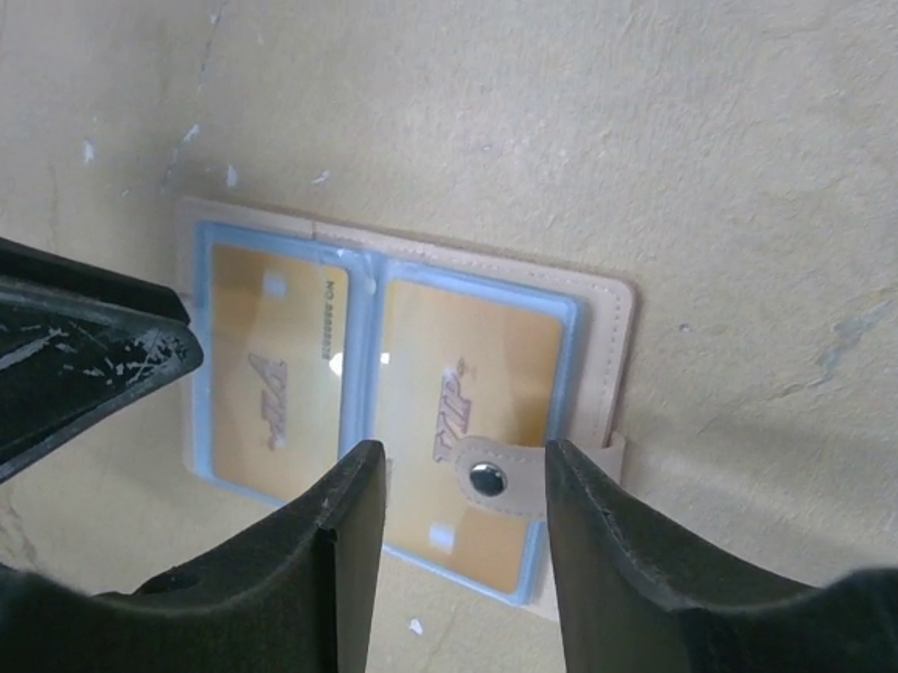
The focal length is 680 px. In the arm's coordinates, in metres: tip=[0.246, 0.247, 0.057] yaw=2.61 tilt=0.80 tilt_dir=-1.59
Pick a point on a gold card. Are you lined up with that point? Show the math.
Gold card: pixel (277, 294)
Where the gripper would land if lowered straight down: (535, 407)
Error right in the picture ≈ -0.091 m
Error up in the picture ≈ 0.028 m
Picture right, in the arm's axes = (cos(yaw), sin(yaw)) = (cos(2.61), sin(2.61)) = (-0.862, 0.507)
Picture up, in the arm's axes = (-sin(yaw), cos(yaw)) = (-0.507, -0.862)
Move = error right × picture right + error up × picture up = -0.091 × (-0.862, 0.507) + 0.028 × (-0.507, -0.862) = (0.064, -0.070) m
Target = tip + move = (0.246, 0.247) + (0.064, -0.070) = (0.310, 0.177) m
Distance to move = √(0.064² + (-0.070)²) = 0.095 m
Lined up (within 0.02 m)? 0.095 ≥ 0.02, so no
